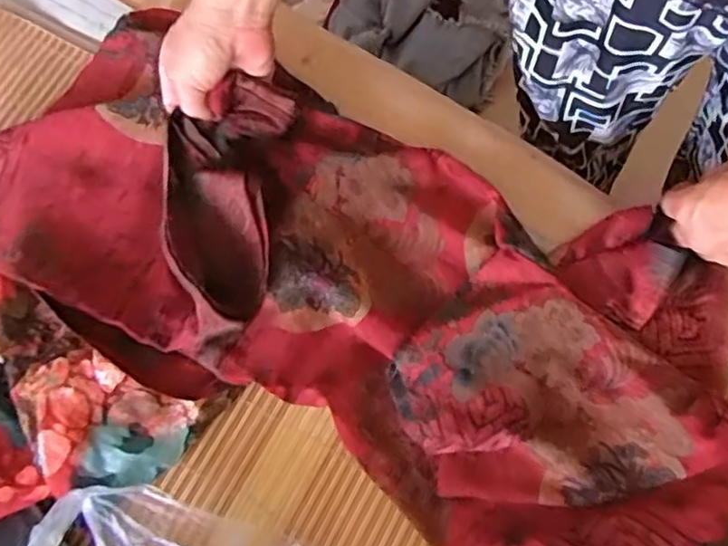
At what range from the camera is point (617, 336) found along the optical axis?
1.471 feet

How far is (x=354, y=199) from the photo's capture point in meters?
0.500

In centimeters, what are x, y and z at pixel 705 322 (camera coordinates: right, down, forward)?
(25.5, 3.8, 45.5)

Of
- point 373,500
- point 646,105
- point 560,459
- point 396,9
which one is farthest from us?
point 396,9

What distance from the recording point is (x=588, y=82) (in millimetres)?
473

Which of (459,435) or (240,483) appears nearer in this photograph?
(459,435)

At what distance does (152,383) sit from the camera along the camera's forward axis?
1.562 feet

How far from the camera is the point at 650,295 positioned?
45.0cm

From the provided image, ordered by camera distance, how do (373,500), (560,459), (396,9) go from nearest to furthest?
(560,459)
(373,500)
(396,9)

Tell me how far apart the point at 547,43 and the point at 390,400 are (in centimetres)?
28.2

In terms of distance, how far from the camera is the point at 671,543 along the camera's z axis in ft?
1.296

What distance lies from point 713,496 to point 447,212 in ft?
0.883

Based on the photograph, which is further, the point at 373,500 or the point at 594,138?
the point at 594,138

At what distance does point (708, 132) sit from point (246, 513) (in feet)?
1.551

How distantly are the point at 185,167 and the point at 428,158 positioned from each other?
179 mm

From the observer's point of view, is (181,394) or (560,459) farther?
(181,394)

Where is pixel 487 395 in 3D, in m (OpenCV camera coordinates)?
(0.087, 0.083, 0.445)

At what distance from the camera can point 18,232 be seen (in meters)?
0.502

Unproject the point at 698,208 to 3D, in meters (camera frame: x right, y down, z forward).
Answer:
(0.218, -0.041, 0.393)

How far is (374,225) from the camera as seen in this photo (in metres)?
0.504

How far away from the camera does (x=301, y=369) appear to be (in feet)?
1.598

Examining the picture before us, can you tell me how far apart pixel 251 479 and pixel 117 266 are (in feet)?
0.599

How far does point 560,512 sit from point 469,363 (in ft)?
0.377
